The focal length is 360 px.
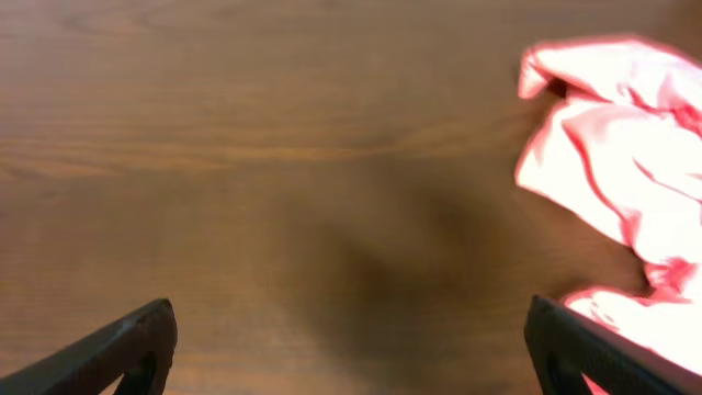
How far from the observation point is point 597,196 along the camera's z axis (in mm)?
258

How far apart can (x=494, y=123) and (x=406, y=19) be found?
7.19 inches

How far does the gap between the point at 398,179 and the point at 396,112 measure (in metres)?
0.08

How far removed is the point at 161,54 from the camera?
0.40 metres

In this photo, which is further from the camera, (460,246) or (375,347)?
(460,246)

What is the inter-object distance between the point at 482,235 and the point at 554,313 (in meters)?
0.20

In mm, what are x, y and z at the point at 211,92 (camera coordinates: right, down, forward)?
(-140, -106, 363)

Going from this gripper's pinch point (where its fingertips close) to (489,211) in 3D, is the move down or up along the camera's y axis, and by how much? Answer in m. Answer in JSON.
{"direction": "up", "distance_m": 0.023}

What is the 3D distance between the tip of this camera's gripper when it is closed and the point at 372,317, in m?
0.15

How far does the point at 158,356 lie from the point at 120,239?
23.0 cm

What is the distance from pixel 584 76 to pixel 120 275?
398 mm

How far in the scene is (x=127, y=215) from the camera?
0.29 m

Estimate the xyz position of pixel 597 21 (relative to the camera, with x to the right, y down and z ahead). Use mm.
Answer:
(294, -206, 415)

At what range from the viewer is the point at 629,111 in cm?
26.3

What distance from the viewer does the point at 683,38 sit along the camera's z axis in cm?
39.5

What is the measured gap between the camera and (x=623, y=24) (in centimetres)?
41.0

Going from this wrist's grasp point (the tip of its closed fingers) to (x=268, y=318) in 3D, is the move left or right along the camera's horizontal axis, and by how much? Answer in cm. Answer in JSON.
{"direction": "left", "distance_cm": 5.4}

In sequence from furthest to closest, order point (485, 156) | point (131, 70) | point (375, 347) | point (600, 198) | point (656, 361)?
1. point (131, 70)
2. point (485, 156)
3. point (600, 198)
4. point (375, 347)
5. point (656, 361)

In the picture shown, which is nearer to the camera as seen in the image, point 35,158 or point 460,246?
point 460,246

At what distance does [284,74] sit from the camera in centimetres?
37.5

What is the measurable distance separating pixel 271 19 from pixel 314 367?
389 millimetres

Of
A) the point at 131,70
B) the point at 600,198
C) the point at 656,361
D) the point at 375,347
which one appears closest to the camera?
the point at 656,361

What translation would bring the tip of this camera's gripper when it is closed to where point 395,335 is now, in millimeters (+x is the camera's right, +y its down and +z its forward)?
(32, 57, 141)

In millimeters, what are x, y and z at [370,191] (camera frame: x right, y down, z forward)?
(19, -4, 295)

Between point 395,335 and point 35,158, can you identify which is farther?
point 35,158

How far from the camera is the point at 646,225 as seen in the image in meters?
0.24

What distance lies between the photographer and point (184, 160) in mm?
317
